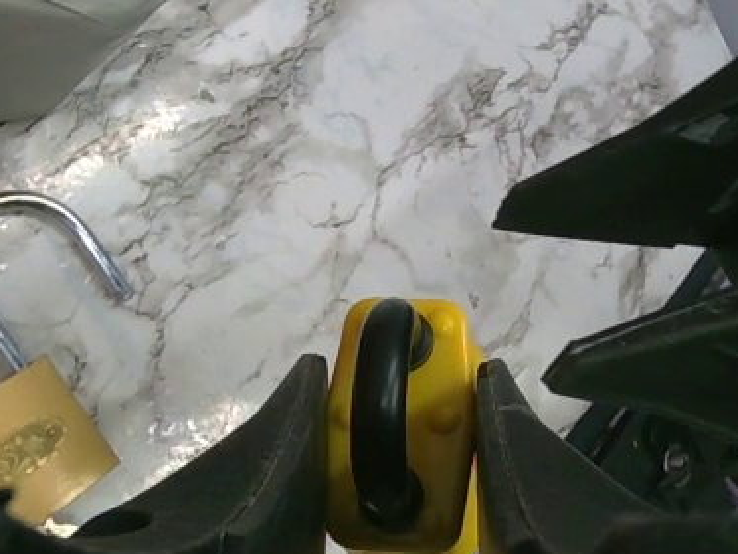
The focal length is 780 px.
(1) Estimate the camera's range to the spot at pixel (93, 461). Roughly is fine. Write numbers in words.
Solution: twelve inches
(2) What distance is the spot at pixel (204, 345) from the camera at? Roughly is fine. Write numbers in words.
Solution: fourteen inches
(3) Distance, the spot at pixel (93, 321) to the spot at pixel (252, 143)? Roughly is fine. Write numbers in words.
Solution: four inches
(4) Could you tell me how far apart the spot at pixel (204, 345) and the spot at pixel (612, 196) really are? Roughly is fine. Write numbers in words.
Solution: eight inches
